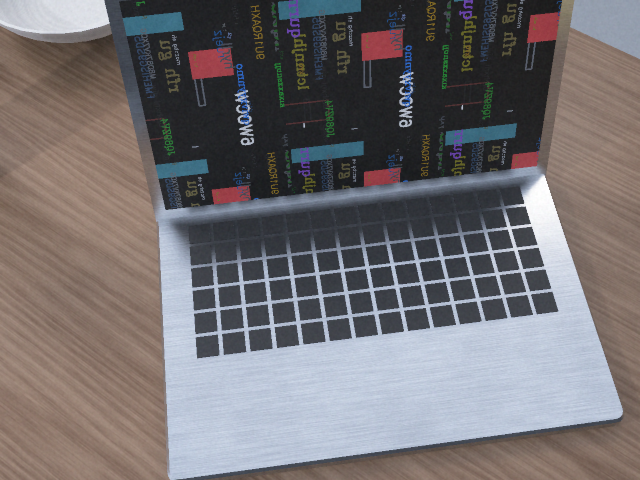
**Question:** For my depth test, please say which of the laptop near (357, 229) and the spot at pixel (117, 79) is the farther object.
**Answer:** The spot at pixel (117, 79).

**Question:** What's the distance to the spot at pixel (289, 192) from the camera position?
**Answer:** 65.5 cm.

**Question:** Let me know the depth of the spot at pixel (607, 82).
**Answer:** 74.0 cm.

**Question:** Say whether the spot at pixel (526, 227) is located less than 130 cm from the camera that shot this. (Y/N)
**Answer:** Y.

**Question:** Is the spot at pixel (77, 33) less than 40 cm from the camera? (Y/N)
**Answer:** N.

**Question:** How far is the spot at pixel (300, 102) from me, looking through this camera?
**Answer:** 60.2 cm.

**Question:** Quick one: depth of the spot at pixel (163, 70)?
**Answer:** 57.2 cm.

**Question:** I need the actual distance from the spot at pixel (289, 192) to the laptop near (357, 229), not the on-screen one.
**Answer:** 6.0 cm.

